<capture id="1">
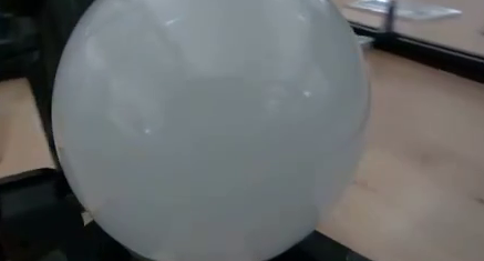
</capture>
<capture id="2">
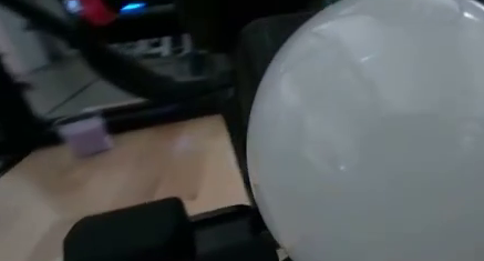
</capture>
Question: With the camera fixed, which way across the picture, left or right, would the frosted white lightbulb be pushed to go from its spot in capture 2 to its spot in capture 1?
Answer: left

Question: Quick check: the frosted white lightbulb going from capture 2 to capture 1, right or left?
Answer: left

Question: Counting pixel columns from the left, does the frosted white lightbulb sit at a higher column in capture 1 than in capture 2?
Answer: no

